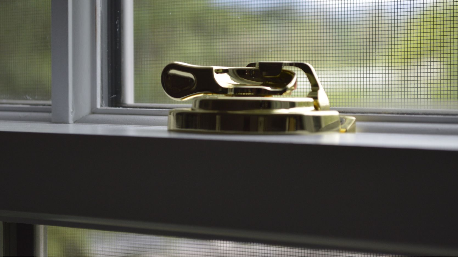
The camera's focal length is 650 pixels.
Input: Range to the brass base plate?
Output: 8.3 inches
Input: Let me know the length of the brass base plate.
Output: 2.4 inches
